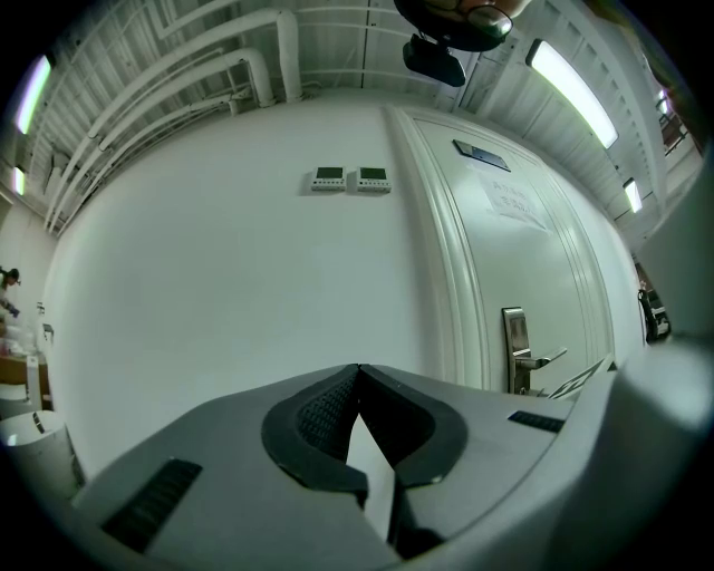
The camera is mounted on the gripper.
**Question:** farther from camera: point (302, 131) or point (392, 351)? Answer in a sentence.
**Answer:** Ranking point (302, 131) and point (392, 351) by depth, the farther comes out as point (302, 131).

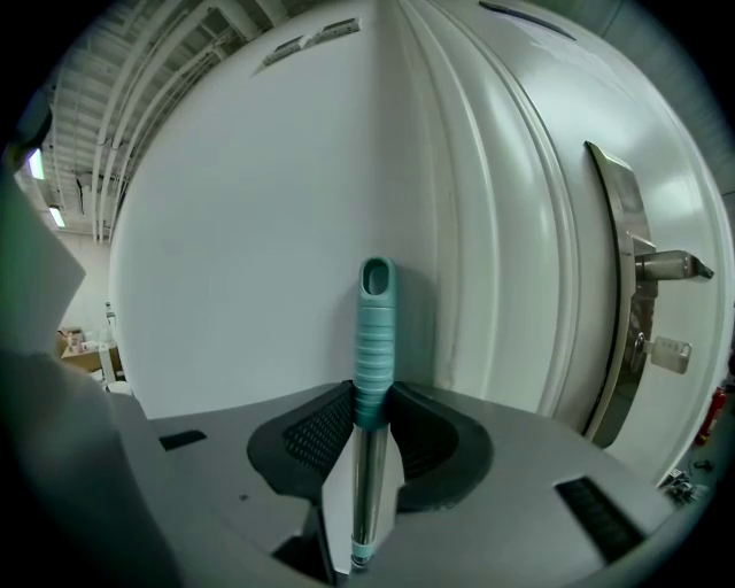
**Question:** farther from camera: point (510, 341) or point (238, 178)? Answer in a sentence.
**Answer:** Ranking point (510, 341) and point (238, 178) by depth, the farther comes out as point (238, 178).

